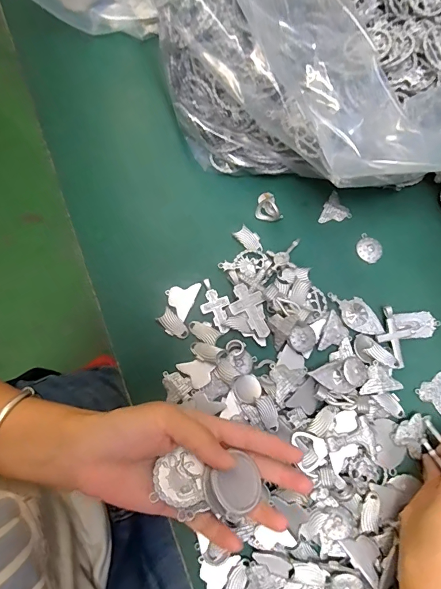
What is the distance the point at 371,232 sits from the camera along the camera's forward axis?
1.198 ft

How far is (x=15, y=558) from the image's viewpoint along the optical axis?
214mm

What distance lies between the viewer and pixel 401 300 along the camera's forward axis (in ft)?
1.152

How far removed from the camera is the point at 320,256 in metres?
0.360

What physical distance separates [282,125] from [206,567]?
35.0cm

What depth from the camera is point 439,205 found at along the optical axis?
36.9cm

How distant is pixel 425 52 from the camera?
0.295 m

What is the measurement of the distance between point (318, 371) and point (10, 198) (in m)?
1.123

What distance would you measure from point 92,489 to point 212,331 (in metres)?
0.148

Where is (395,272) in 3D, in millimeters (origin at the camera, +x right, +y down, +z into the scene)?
(160, -20, 357)

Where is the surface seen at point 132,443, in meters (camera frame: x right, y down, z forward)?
(-0.056, 0.095, 0.247)

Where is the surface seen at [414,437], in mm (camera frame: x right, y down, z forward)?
(159, 117, 318)

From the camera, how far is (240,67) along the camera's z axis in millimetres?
295

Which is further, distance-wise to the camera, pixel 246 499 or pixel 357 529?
pixel 357 529

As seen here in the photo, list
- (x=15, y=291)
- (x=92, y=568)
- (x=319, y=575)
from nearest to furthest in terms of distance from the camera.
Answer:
(x=319, y=575) → (x=92, y=568) → (x=15, y=291)

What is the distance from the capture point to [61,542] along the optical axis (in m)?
0.299

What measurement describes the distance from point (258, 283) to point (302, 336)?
6.0cm

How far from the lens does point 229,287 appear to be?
34.6 cm

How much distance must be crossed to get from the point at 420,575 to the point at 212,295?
241 millimetres

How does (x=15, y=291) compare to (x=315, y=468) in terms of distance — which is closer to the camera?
(x=315, y=468)

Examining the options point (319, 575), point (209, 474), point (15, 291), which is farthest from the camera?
point (15, 291)

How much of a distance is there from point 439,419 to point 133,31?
1.536 feet

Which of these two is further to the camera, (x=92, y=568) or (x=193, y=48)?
(x=92, y=568)
